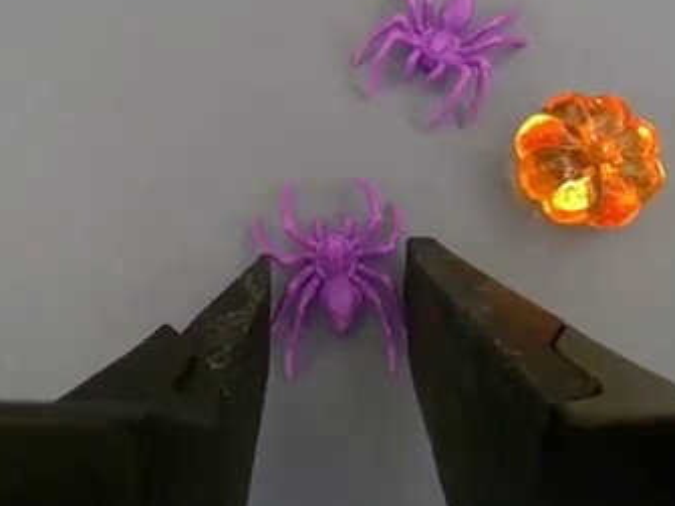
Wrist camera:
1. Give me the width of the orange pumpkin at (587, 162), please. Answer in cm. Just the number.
2.3
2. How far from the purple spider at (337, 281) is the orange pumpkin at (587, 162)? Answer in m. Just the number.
0.046
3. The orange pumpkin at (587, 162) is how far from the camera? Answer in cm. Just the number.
10.7
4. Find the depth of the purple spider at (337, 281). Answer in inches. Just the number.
4.3
